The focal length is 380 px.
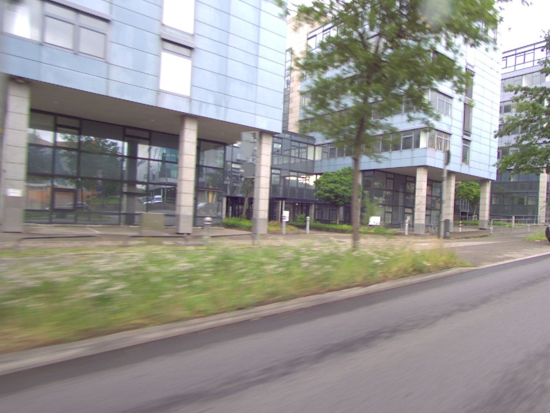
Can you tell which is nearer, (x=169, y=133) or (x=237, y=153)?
(x=169, y=133)

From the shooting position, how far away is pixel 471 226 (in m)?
43.3

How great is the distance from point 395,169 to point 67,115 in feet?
95.5

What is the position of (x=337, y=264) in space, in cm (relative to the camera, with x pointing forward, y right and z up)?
(737, 124, -109)

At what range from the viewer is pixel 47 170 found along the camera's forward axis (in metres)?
22.1

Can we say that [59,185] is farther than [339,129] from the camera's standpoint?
Yes

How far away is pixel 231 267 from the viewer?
22.0 feet

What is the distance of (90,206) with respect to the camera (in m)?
23.4

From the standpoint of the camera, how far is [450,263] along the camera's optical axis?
8.84 m

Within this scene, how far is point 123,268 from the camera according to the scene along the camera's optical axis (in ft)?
17.5

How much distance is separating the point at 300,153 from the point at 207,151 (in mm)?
16468

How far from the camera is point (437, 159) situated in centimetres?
3378

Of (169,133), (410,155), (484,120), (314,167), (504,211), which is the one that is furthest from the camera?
(504,211)

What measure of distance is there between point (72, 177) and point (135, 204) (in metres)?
3.87

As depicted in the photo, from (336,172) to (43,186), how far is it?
24597 mm

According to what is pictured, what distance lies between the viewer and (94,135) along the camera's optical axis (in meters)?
23.4

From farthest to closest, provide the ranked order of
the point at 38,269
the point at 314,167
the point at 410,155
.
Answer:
the point at 314,167 > the point at 410,155 > the point at 38,269

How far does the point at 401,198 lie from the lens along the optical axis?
41210mm

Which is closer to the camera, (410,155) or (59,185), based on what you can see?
(59,185)

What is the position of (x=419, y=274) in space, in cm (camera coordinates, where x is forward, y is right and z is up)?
(787, 307, -139)

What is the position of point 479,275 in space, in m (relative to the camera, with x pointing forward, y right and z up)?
(8.28, 4.61, -1.50)

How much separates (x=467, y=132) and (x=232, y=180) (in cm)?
2410

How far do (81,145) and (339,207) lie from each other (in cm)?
2732
